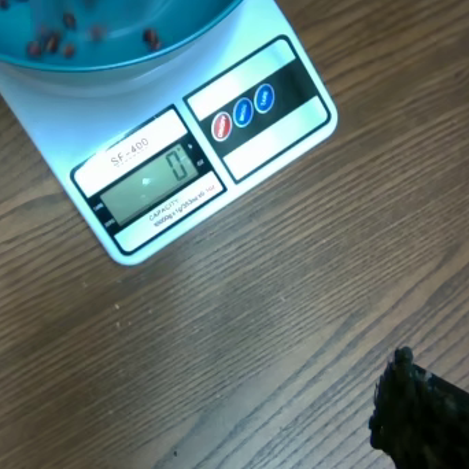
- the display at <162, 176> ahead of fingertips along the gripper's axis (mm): 161
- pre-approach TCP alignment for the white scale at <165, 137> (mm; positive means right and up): -5, +7
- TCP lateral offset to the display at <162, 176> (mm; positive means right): -6
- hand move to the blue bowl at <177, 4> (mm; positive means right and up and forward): +2, +73, +193
